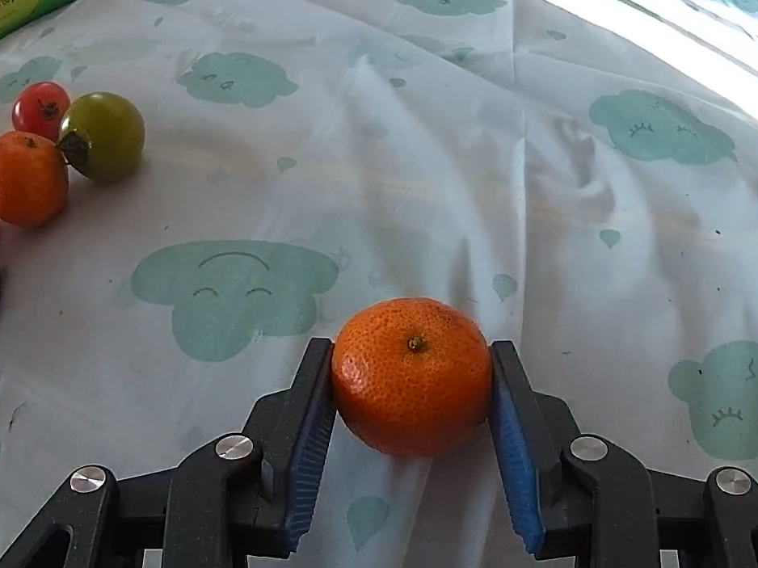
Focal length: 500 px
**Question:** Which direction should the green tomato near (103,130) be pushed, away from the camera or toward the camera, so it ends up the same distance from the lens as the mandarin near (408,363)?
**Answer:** Toward the camera.

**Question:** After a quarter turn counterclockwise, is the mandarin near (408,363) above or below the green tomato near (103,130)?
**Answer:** Above.

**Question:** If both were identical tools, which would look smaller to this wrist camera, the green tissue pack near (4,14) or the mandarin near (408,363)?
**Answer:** The green tissue pack.

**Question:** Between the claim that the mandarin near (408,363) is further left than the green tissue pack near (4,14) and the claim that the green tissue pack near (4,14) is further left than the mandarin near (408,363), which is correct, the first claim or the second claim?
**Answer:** The second claim.

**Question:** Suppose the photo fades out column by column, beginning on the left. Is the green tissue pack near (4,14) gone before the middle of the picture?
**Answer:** Yes.

